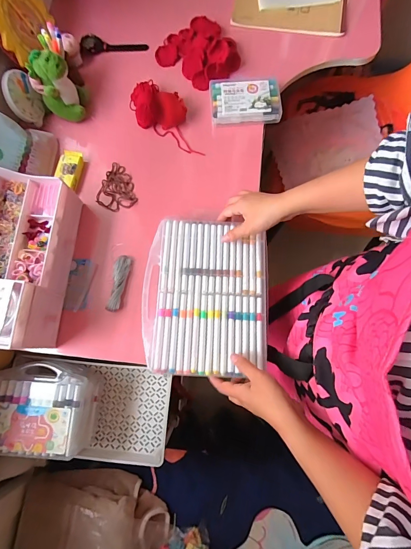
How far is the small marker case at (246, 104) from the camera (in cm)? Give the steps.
Edge pixels: (211, 103), (281, 101)
Real size ≈ 14.7 cm
Size in the image = √((281 - 211)² + (103 - 101)²) = 70 px
Focal length ≈ 300 px
Distance from the camera = focal length × real size / size in the image = 300 × 14.7 / 70 = 63.0 cm
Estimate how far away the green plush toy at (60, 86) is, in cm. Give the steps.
Edge pixels: (35, 50), (78, 122)
Real size ≈ 17.0 cm
Size in the image = √((78 - 35)² + (122 - 50)²) = 84 px
Distance from the camera = focal length × real size / size in the image = 300 × 17.0 / 84 = 60.7 cm
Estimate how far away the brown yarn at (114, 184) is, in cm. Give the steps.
Edge pixels: (124, 167), (104, 208)
Real size ≈ 9.3 cm
Size in the image = √((124 - 104)² + (208 - 167)²) = 46 px
Distance from the camera = focal length × real size / size in the image = 300 × 9.3 / 46 = 60.7 cm
